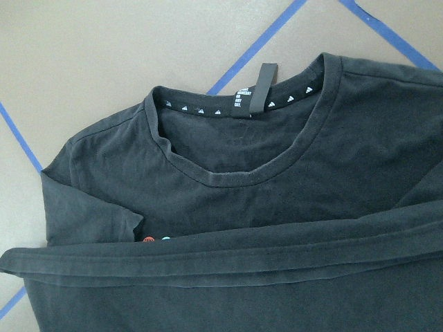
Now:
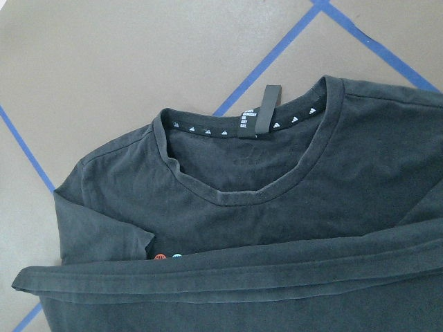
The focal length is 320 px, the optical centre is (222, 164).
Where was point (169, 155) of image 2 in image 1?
[160, 135]
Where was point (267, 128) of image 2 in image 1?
[262, 107]
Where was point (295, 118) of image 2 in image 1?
[291, 97]
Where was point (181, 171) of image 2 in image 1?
[172, 151]
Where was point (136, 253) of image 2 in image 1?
[124, 235]
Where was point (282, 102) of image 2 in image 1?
[278, 81]
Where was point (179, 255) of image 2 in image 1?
[168, 238]
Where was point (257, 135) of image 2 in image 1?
[251, 114]
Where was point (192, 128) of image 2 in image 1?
[184, 108]
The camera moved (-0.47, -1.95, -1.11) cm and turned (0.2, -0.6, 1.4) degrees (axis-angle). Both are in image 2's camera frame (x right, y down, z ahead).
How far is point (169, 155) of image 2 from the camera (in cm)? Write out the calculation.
In image 1: (160, 135)
Lens distortion: small
Corrected for the turn = (160, 135) rotated by (-0.2, 0.6, -1.4) degrees = (163, 138)
Disparity in y = 138 - 155 = -17 px
Pixels from centre = 138 - 164 = -26 px
Depth = (focal length × move down - pixels from centre × move ahead) / disparity = (320 × (-1.95) - (-26) × (-1.11)) / (-17) = (-624 - 28.86) / (-17) = -652.86 / (-17) = 38.4 cm
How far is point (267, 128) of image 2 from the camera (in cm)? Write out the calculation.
In image 1: (262, 107)
Lens distortion: small
Corrected for the turn = (262, 107) rotated by (-0.2, 0.6, -1.4) degrees = (264, 107)
Disparity in y = 107 - 128 = -21 px
Pixels from centre = 107 - 164 = -57 px
Depth = (focal length × move down - pixels from centre × move ahead) / disparity = (320 × (-1.95) - (-57) × (-1.11)) / (-21) = (-624 - 63.27) / (-21) = -687.27 / (-21) = 32.7 cm
